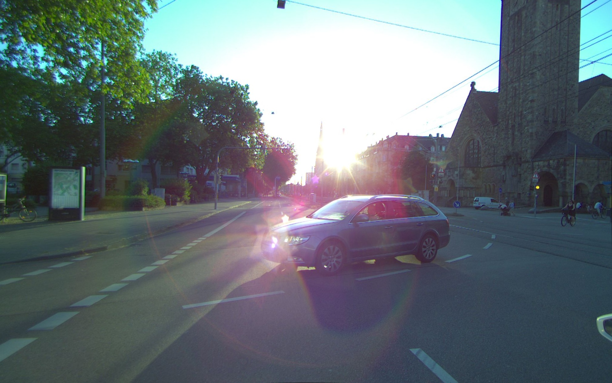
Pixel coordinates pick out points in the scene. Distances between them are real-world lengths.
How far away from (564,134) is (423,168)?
2827cm

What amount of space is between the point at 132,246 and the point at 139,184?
17.7 metres

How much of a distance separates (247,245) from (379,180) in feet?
228

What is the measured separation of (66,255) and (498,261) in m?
10.4

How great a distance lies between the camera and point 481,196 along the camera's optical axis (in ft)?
154

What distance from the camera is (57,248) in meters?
7.99

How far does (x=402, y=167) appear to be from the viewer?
71329mm

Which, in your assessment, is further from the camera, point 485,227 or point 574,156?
point 574,156

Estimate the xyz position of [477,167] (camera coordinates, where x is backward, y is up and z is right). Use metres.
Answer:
(-54.73, 4.42, 29.46)

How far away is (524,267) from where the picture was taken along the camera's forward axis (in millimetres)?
6847

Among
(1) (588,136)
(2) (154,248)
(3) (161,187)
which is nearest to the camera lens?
(2) (154,248)

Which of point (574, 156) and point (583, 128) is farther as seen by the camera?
point (583, 128)

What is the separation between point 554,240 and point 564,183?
120 ft

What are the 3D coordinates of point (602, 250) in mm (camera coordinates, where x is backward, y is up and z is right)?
(-9249, -1611, 8660)

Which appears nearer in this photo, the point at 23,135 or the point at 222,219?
the point at 222,219

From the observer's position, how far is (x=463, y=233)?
12.7 meters

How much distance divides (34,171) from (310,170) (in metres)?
51.5

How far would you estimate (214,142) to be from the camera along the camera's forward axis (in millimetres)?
46229

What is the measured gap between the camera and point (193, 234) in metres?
11.7

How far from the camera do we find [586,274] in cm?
635

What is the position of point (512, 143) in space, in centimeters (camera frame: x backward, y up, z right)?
(-4745, 734, 3078)

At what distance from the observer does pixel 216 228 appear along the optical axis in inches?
531

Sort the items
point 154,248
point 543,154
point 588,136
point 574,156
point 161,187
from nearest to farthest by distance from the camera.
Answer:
point 154,248
point 161,187
point 574,156
point 543,154
point 588,136
